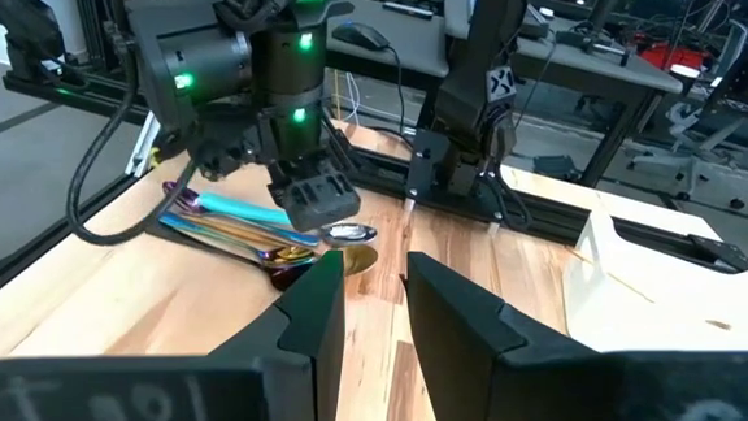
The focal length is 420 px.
[INFO] jaw tip to the teal handle at pixel x=224, y=205 distance (centimeters): 35.9
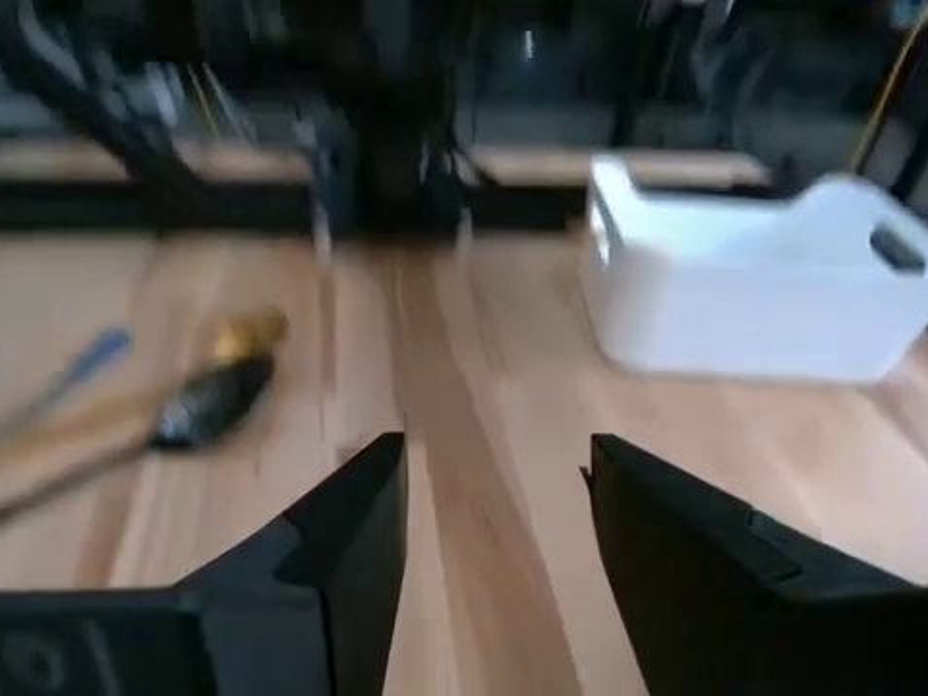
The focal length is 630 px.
[INFO] jaw tip to the thin black utensil at pixel x=205, y=412 distance (centimeters): 23.3
